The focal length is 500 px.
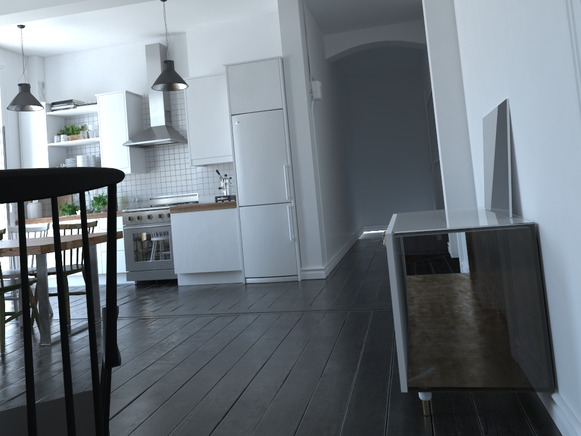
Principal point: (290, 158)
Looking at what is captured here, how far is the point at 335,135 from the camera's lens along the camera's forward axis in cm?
723

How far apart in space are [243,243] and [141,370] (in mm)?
2550

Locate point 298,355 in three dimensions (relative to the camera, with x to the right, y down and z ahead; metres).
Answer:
(0.05, 1.12, 2.84)

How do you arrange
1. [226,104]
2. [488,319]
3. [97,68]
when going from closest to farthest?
[226,104]
[97,68]
[488,319]

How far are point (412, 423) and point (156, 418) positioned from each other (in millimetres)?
1091

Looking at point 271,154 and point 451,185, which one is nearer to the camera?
point 451,185

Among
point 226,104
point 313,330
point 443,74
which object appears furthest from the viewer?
point 226,104

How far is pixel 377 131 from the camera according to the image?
989 centimetres

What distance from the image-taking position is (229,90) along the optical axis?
5437mm

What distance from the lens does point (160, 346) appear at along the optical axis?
328cm

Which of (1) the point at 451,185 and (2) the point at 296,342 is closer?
(2) the point at 296,342

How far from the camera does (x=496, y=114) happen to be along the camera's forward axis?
2362 millimetres

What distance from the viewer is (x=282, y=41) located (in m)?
5.40

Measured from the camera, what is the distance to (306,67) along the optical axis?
5.49 meters

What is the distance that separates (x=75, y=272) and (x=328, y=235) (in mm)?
2727

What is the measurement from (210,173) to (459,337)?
440 centimetres

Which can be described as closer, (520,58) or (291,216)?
(520,58)

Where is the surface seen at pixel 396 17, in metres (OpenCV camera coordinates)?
(1.42, -1.87, 6.67)

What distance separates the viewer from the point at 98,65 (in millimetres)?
6785

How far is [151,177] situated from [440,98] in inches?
165

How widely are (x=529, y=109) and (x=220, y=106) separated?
171 inches

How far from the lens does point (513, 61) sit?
1.96m

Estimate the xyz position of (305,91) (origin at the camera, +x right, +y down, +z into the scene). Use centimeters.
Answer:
(16, -72, 532)
